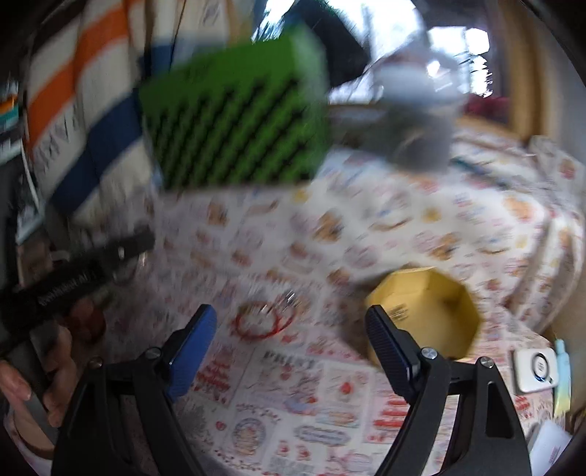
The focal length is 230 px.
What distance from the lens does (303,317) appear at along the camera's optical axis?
0.244 m

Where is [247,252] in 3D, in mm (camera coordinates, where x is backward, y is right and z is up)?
(-286, -57, -7)

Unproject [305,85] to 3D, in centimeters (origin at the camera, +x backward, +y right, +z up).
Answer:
(-13.7, 1.1, 12.2)

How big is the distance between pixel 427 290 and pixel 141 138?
39.5cm

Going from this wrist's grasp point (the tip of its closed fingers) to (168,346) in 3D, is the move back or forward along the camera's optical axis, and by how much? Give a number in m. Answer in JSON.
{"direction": "back", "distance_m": 0.056}

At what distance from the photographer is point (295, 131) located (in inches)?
6.16

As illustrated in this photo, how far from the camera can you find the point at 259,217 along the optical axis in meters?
0.245

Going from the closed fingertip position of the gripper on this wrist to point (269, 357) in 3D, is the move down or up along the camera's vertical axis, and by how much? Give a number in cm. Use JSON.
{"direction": "down", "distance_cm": 7.5}

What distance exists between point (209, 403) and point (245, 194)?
217 mm

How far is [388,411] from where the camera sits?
14.2cm

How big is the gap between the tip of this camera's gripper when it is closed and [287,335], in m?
0.113

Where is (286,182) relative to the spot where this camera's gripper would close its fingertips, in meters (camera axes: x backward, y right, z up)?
(-0.059, -0.006, 0.092)

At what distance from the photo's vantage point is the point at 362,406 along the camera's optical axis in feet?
0.499

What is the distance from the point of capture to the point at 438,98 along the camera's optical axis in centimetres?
13.0

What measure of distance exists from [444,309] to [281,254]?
0.694 ft

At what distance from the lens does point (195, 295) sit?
281 mm

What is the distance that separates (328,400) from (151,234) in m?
0.207

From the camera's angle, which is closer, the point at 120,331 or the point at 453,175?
the point at 453,175

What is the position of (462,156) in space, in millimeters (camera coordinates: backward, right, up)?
(-213, 223, 119)

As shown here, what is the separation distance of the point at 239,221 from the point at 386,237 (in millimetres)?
165

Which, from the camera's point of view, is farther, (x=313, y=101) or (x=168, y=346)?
(x=313, y=101)

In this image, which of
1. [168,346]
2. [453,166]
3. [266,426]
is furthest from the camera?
[453,166]

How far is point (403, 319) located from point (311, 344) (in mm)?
105

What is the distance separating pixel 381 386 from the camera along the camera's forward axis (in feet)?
0.537

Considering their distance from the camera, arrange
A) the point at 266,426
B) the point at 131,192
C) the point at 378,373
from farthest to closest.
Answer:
the point at 131,192 > the point at 378,373 > the point at 266,426

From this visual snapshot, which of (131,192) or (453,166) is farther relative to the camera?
(131,192)

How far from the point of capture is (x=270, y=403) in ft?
0.541
